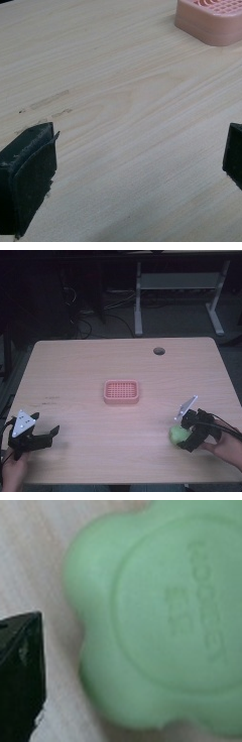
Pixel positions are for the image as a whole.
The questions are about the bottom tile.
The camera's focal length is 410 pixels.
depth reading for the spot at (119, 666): 89 mm
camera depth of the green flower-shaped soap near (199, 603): 87 mm
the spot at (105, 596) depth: 90 mm
